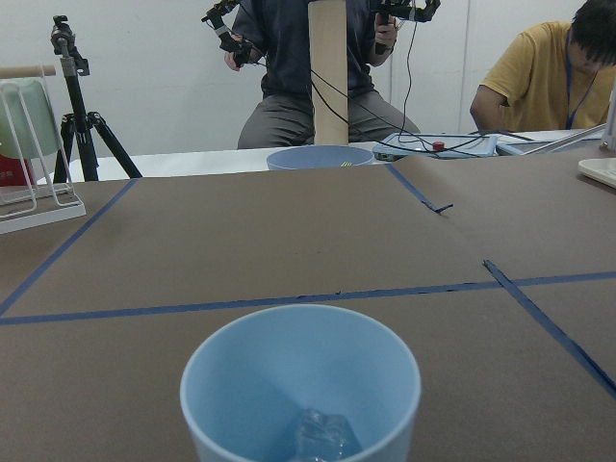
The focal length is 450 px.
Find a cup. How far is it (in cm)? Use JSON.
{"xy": [281, 361], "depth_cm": 18.3}
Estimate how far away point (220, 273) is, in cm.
39.7
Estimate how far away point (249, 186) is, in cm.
64.3
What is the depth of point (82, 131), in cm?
80.3
